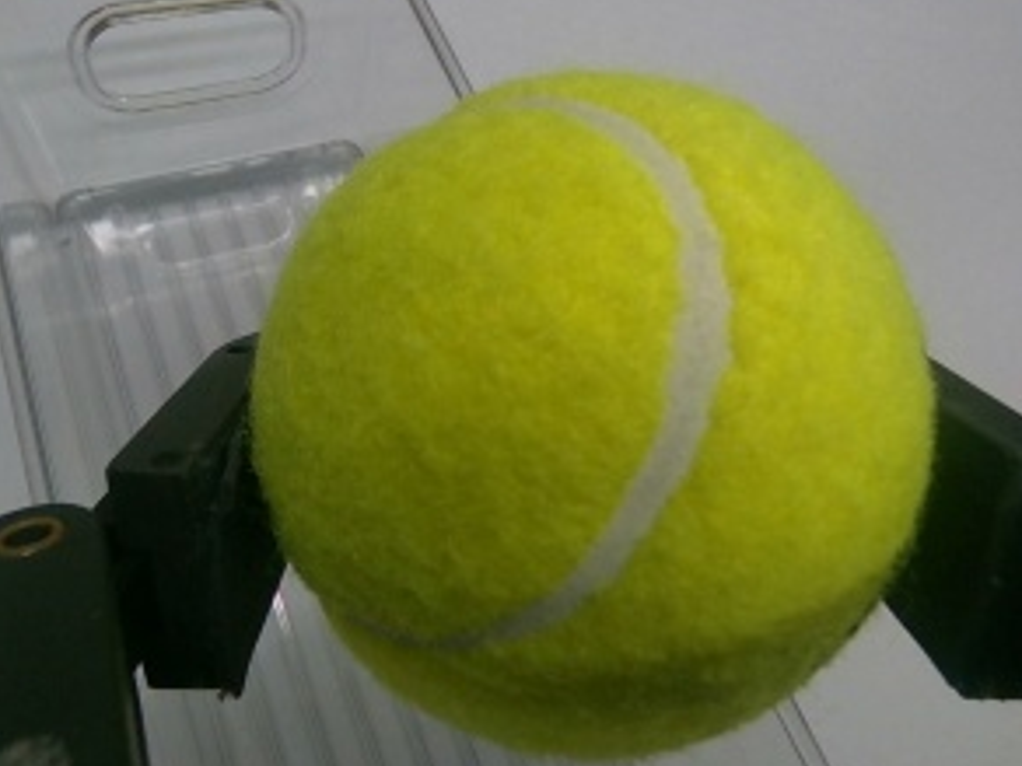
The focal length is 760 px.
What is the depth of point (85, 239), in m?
0.223
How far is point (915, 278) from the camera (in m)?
0.275
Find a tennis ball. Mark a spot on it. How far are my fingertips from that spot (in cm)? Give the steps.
Where the fingertips would meet: pixel (547, 381), depth ≈ 11.2 cm
Tennis ball: pixel (596, 389), depth ≈ 4.3 cm
Ahead = object depth − fingertip depth = 4.3 − 11.2 = -6.9 cm
Right of the fingertips ≈ -0.3 cm
Down from the fingertips ≈ -0.1 cm
Straight-line distance = √(ahead² + right² + down²) = √((-6.9)² + (-0.3)² + (-0.1)²) = 6.9 cm
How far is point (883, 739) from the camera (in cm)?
20.1
